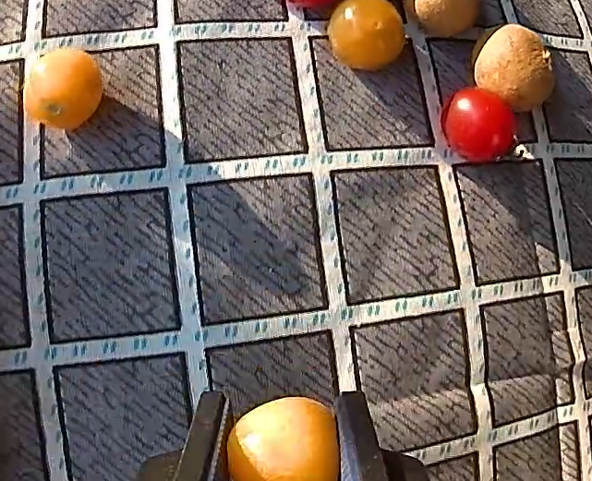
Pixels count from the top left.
Let me know the depth of the yellow tomato near (283,451).
Options: 10.3 cm | 23.9 cm | 36.4 cm | 15.7 cm

10.3 cm

From where the camera sits, does pixel (362,415) lie nearer than the table near (110,260)?
Options: No | Yes

Yes

Let me know the depth of pixel (290,90).
Options: 28.4 cm | 49.9 cm | 87.8 cm | 16.1 cm

16.1 cm

Which is the closer of the two, pixel (484,324) or pixel (99,339)?
Options: pixel (99,339) | pixel (484,324)

pixel (99,339)

Find the distance between pixel (531,353) and the camera.
Options: 16.2 cm | 35.0 cm

16.2 cm

So how far is the yellow tomato near (283,451) from the table near (110,260)?
Options: 6.9 cm | 25.1 cm | 13.2 cm

6.9 cm

